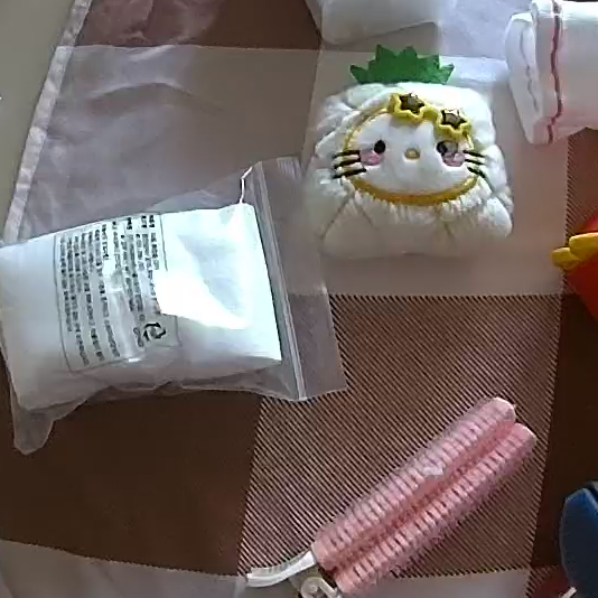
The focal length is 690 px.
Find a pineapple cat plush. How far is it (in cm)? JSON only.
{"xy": [411, 170], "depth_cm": 22.6}
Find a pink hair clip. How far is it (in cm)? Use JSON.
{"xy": [400, 506], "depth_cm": 21.5}
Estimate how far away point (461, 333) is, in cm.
24.9
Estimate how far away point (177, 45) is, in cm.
27.7
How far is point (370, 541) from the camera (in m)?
0.213
